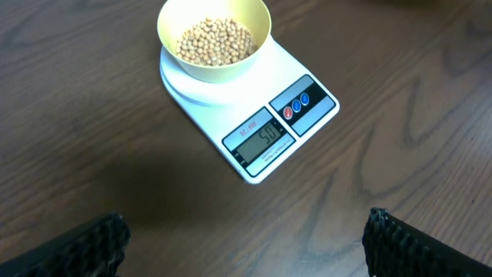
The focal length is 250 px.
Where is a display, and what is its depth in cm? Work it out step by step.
Position in the image: (267, 135)
Edges: (242, 156), (275, 128)
Span in pixels = √((275 - 242)² + (156 - 128)²) = 43 px
Actual span ≈ 5.0 cm
Depth = focal length × actual span / span in pixels = 250 × 5.0 / 43 = 29.1 cm
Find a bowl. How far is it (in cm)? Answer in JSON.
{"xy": [183, 12], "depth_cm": 28.2}
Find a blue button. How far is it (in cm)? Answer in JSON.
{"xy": [296, 104], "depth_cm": 29.8}
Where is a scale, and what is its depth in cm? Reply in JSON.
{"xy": [258, 114], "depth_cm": 28.9}
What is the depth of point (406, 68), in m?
0.351
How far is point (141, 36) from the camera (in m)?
0.353
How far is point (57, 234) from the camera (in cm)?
25.0
